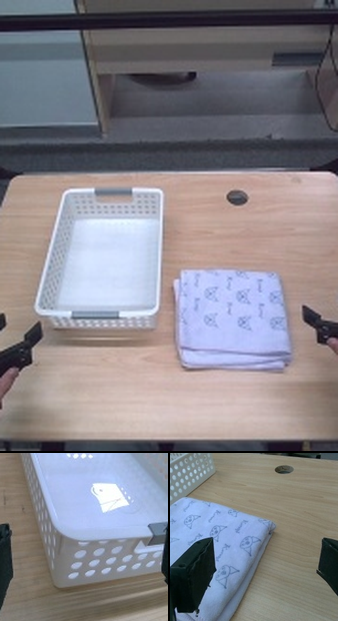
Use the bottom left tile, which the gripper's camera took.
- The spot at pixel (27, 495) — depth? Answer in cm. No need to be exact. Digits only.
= 30
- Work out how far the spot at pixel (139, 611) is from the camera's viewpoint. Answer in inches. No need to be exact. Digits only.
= 9
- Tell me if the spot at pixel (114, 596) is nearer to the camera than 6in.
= no
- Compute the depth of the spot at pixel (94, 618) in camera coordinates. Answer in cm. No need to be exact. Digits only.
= 20
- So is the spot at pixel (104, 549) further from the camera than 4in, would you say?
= yes
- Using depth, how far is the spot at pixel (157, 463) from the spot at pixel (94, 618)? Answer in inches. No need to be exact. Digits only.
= 10
